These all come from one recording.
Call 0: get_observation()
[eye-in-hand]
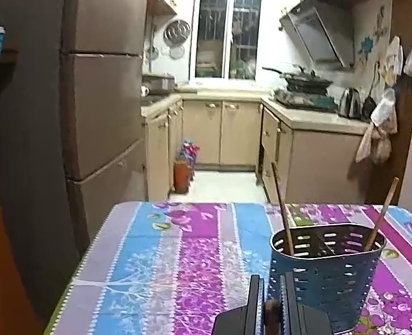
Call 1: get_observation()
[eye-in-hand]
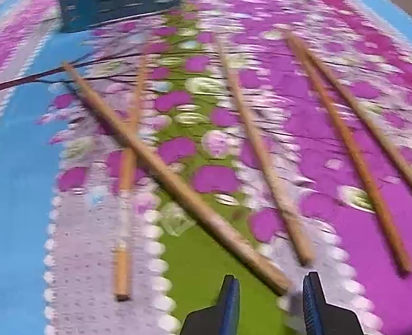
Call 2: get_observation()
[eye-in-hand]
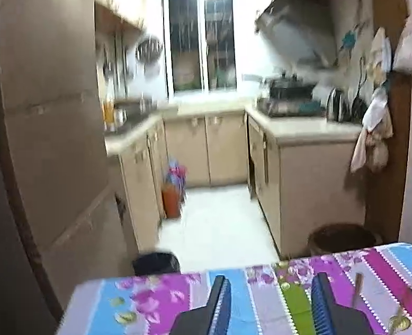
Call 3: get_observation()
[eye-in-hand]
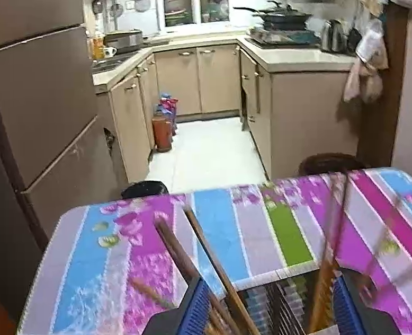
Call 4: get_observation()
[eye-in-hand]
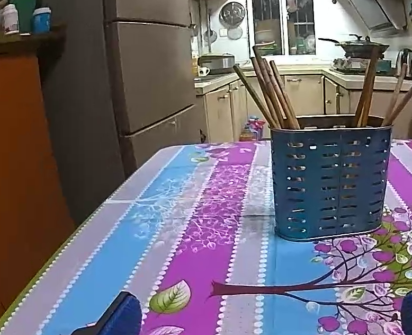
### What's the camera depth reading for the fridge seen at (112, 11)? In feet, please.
approximately 2.9 feet

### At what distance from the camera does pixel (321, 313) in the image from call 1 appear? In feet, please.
approximately 0.3 feet

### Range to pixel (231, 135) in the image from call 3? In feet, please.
approximately 9.3 feet

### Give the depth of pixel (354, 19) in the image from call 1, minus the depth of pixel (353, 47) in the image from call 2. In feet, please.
-4.7 feet

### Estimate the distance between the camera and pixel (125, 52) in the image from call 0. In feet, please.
approximately 3.7 feet

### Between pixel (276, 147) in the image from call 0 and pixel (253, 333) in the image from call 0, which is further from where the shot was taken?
pixel (276, 147) in the image from call 0

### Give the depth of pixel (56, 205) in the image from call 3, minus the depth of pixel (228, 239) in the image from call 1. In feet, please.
2.4 feet

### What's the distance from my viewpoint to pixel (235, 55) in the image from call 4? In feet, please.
approximately 11.6 feet

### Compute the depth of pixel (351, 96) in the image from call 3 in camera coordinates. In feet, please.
approximately 4.8 feet

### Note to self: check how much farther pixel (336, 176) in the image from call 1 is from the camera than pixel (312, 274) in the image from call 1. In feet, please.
approximately 0.2 feet

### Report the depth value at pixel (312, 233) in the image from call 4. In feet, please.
approximately 1.3 feet

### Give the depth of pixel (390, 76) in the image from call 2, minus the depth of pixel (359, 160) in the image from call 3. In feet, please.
-1.5 feet

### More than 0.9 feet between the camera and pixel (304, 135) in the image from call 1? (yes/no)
no

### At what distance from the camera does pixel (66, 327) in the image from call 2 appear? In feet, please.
approximately 1.7 feet

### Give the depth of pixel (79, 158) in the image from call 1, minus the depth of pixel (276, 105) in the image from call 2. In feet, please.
-6.4 feet

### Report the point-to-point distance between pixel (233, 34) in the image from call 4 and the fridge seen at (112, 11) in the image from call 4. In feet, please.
approximately 9.4 feet

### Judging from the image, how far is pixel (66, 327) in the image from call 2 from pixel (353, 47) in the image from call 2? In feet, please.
approximately 6.5 feet

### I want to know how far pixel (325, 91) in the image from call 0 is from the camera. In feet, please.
approximately 7.6 feet

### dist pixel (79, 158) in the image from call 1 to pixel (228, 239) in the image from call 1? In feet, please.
approximately 0.3 feet

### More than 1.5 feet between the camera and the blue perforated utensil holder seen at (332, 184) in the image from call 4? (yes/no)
no

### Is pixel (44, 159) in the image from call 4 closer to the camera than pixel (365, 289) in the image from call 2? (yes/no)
no

